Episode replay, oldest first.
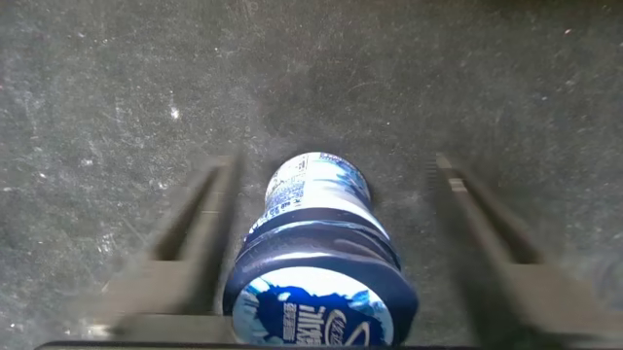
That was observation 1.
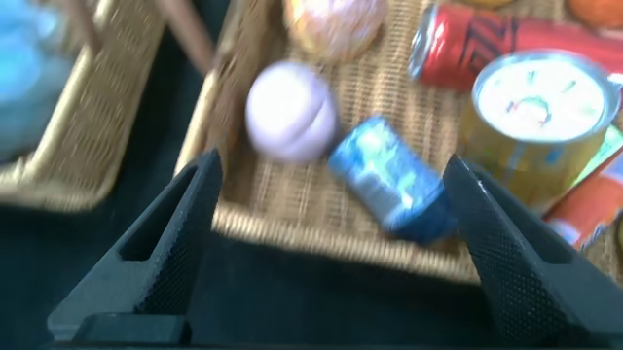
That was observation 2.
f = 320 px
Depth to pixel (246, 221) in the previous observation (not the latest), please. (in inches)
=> The distance from the camera to pixel (246, 221) in the previous observation (not the latest) is 6 in.
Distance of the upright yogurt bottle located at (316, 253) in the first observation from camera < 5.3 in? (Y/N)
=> Y
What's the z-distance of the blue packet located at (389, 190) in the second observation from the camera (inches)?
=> The distance between the camera and the blue packet located at (389, 190) in the second observation comes out to 7 in.
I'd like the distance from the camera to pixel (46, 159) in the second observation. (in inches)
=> The range from the camera to pixel (46, 159) in the second observation is 7 in.
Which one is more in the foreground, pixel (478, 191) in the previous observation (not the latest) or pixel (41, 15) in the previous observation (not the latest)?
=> For pixel (478, 191) in the previous observation (not the latest) versus pixel (41, 15) in the previous observation (not the latest), closer to the camera is pixel (478, 191) in the previous observation (not the latest).
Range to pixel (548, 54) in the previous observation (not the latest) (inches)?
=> The distance from the camera to pixel (548, 54) in the previous observation (not the latest) is 5 in.
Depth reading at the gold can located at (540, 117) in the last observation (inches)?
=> The gold can located at (540, 117) in the last observation lies at roughly 6 in from the camera.
